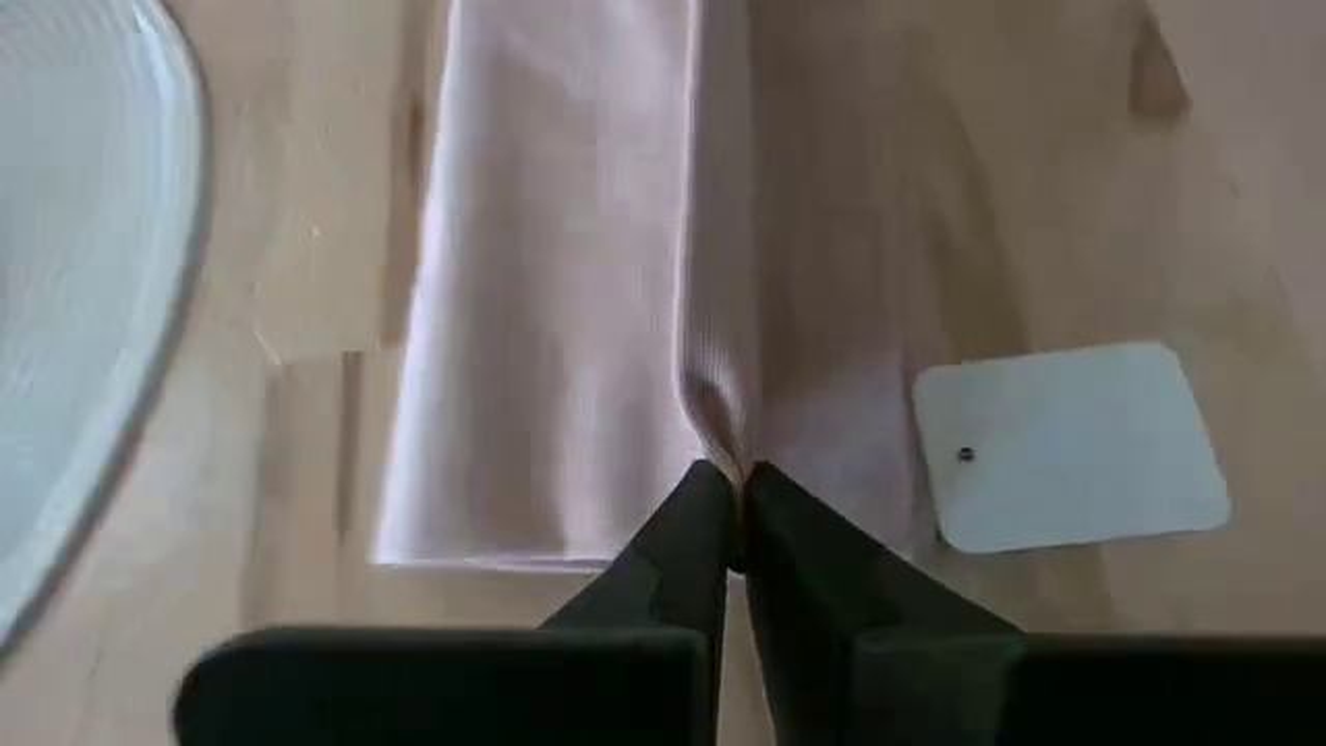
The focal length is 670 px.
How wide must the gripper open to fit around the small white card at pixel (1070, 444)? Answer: About 5.3 cm
